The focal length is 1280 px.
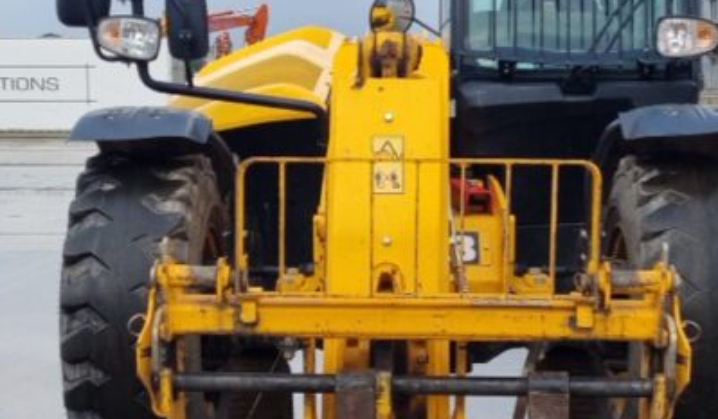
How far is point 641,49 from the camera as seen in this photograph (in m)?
5.63

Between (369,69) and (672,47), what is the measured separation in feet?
4.58

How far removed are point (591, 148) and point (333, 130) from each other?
1875 mm

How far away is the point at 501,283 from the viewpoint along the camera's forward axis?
4767 millimetres

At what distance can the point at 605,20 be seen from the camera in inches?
223

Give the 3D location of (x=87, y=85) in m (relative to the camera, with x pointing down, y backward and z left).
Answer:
(-3.31, -34.53, 7.28)

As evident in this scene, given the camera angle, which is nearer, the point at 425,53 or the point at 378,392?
the point at 378,392

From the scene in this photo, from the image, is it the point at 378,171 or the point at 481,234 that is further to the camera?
the point at 481,234

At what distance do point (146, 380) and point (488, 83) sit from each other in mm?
2446

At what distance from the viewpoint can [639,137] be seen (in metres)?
4.43

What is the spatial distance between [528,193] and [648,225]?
141cm

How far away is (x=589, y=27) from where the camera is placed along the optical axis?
5668 mm

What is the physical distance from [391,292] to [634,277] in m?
0.75

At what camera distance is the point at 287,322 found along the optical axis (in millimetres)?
3598

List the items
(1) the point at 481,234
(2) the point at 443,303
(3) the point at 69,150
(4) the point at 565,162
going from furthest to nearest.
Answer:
(3) the point at 69,150 > (1) the point at 481,234 > (4) the point at 565,162 > (2) the point at 443,303

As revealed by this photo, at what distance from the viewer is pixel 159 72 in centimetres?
3219

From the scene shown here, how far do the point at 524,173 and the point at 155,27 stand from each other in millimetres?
1969

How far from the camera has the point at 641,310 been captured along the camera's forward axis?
11.8ft

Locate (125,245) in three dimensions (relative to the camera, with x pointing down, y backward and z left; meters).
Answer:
(0.12, -4.41, 0.81)

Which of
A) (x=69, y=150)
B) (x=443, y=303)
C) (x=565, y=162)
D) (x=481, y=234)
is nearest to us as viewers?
(x=443, y=303)

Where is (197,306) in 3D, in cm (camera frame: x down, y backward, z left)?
(28, -365, 46)

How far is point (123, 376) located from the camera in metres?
4.33

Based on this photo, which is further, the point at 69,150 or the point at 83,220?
the point at 69,150
